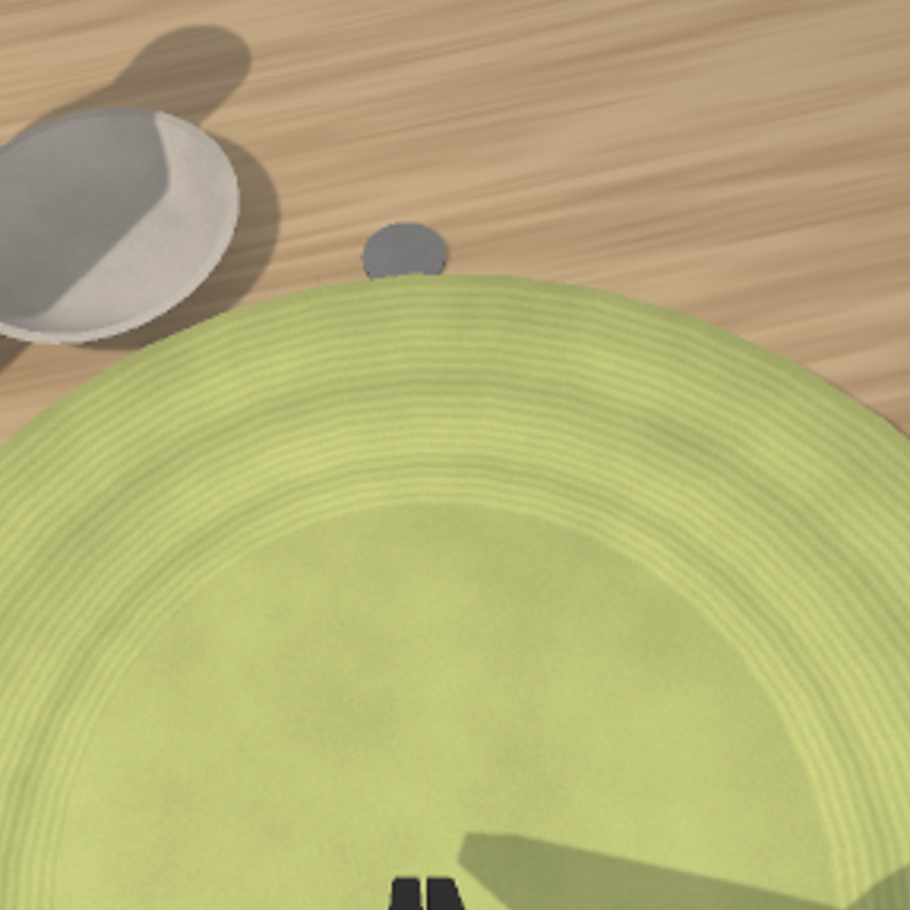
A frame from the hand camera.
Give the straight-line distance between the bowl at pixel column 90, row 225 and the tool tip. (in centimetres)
19.8 cm, roughly.
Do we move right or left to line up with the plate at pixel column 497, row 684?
Going by the photo, right.
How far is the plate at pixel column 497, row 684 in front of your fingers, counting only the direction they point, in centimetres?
Approximately 3.7 cm.
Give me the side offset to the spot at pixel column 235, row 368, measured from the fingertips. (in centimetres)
From here, 4.1 cm to the left.
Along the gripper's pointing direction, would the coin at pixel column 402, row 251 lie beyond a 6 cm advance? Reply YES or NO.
YES
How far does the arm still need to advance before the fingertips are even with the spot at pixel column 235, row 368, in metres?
Close to 0.074 m.
